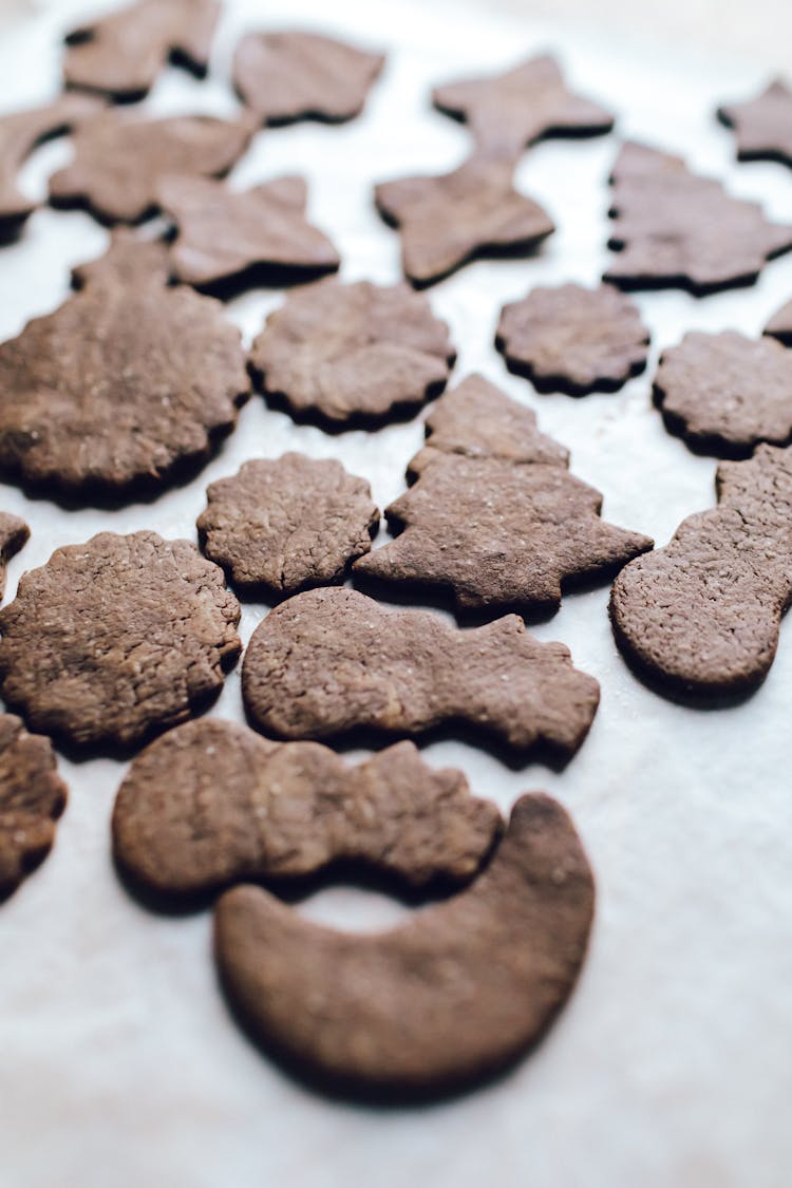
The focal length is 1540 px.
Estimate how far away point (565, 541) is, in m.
0.32
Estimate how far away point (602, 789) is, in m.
0.29
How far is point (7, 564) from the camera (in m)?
0.33
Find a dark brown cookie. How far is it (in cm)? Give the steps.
Location: (291, 813)
Opposite edges: (116, 806), (497, 819)
Size in pixels = sqrt((497 - 116)**2 + (819 - 806)**2) = 381 px
Physical size ~ 6.9 cm
Depth = focal length * physical size / size in pixels = 1540 * 6.9 / 381 = 27.9 cm
